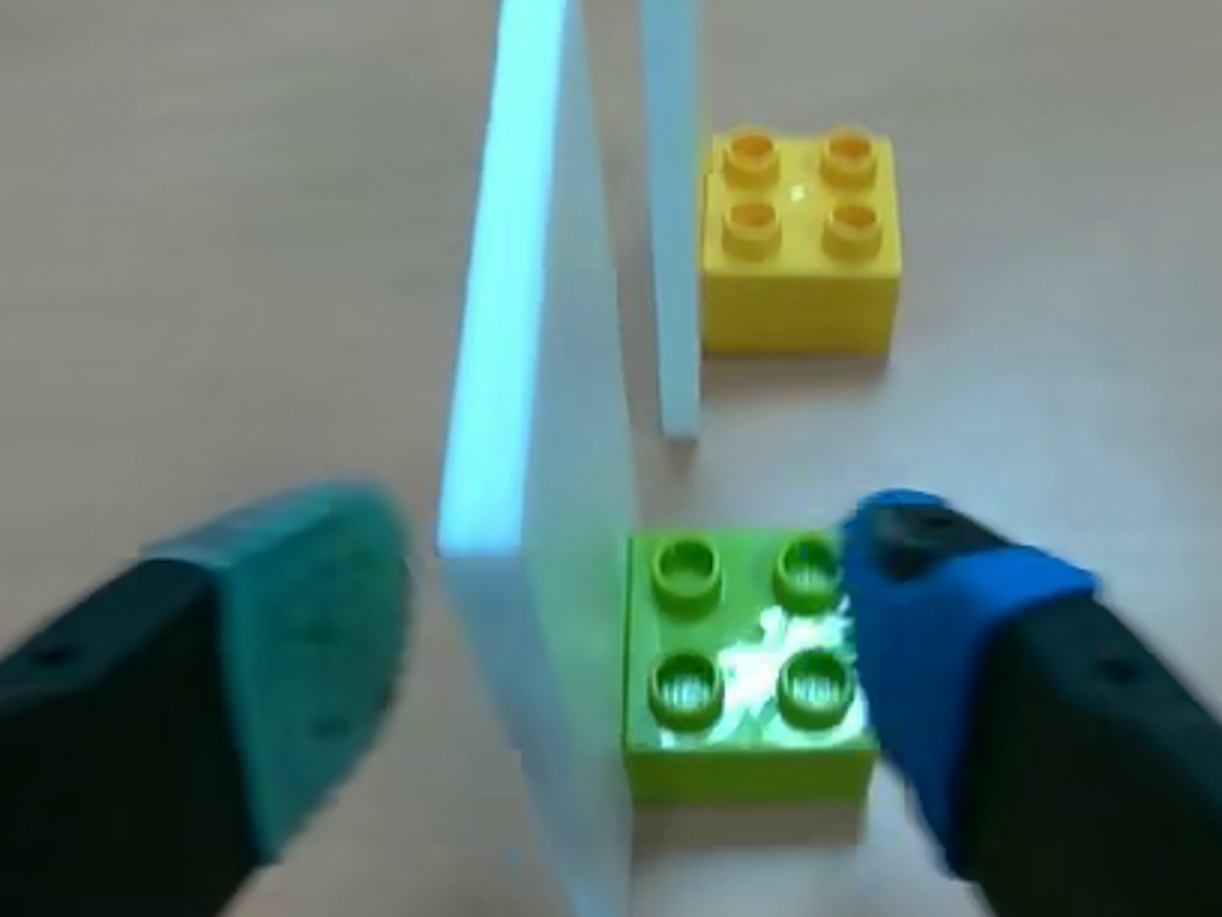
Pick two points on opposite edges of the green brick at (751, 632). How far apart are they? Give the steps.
Actual size ~ 3.9 cm
Edges: (751, 528), (751, 804)
Apparent size = 804 - 528 = 276 px
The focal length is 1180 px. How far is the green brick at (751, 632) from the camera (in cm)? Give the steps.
Distance = focal length * actual size / apparent size = 1180 * 3.9 / 276 = 16.7 cm
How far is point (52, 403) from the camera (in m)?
0.20
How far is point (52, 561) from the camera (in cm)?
18.8
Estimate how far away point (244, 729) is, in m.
0.08
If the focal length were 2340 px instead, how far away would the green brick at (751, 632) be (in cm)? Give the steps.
Distance = focal length * actual size / apparent size = 2340 * 3.9 / 276 = 33.1 cm
